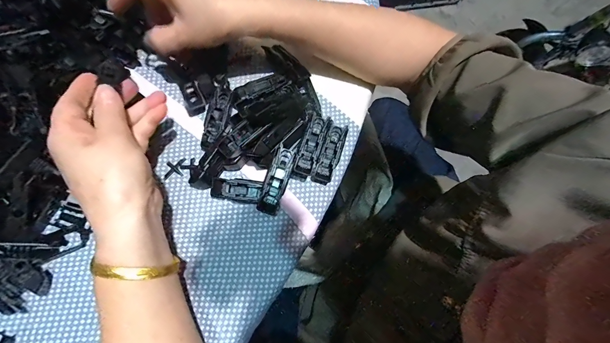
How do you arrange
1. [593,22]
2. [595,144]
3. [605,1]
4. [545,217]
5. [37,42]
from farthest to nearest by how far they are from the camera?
[605,1]
[593,22]
[37,42]
[545,217]
[595,144]

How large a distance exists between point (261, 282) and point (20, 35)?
306 mm

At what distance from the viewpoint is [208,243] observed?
269 millimetres

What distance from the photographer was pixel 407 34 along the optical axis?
284 mm

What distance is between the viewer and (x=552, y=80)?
23.8 centimetres

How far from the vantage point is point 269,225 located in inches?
10.93

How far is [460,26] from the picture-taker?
136.2 cm

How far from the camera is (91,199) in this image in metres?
0.175

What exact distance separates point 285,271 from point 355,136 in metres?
0.161

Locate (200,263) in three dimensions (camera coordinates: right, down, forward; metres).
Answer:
(-0.099, 0.088, 0.264)

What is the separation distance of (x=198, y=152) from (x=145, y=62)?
0.124m

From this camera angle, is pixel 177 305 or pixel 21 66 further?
pixel 21 66

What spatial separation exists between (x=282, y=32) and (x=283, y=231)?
19.3cm

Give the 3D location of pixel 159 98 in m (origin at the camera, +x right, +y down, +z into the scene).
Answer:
(-0.130, -0.064, 0.245)

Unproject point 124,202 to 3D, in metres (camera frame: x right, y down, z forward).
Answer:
(-0.118, 0.020, 0.181)

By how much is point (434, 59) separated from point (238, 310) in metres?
0.317

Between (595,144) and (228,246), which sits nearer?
(595,144)

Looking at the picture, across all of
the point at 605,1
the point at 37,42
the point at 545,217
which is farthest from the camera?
the point at 605,1

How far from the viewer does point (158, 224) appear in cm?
20.6

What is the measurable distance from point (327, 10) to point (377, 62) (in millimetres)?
72

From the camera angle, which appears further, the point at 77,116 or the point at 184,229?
the point at 184,229

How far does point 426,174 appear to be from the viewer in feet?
1.724

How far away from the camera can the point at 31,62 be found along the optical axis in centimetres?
24.5
